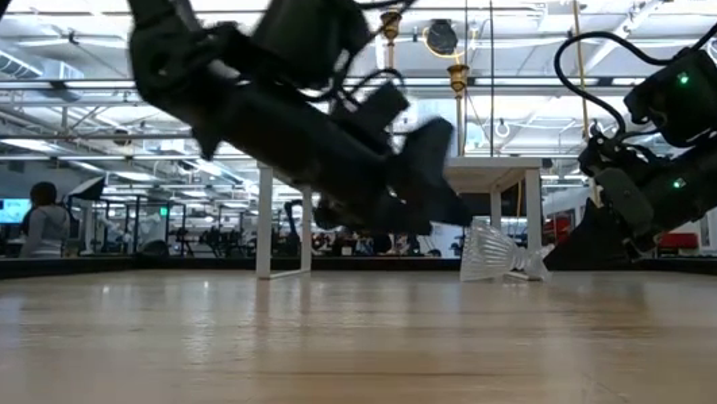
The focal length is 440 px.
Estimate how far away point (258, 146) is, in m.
0.312
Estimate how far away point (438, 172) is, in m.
0.285
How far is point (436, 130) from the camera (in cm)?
29.1
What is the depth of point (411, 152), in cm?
28.3
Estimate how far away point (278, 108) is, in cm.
30.7
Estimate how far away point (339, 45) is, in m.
0.324
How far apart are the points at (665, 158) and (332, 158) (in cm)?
29.9
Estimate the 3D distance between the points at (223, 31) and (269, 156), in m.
0.088
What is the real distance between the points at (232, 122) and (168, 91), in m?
0.058
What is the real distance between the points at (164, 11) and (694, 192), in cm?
45.2
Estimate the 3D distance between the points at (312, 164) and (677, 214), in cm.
31.8
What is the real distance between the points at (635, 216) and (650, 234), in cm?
8.1
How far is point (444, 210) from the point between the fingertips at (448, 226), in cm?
5.3
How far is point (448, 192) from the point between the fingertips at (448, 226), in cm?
5.5
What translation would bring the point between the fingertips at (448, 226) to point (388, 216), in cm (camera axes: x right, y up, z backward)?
-5.5, 0.8, -0.7
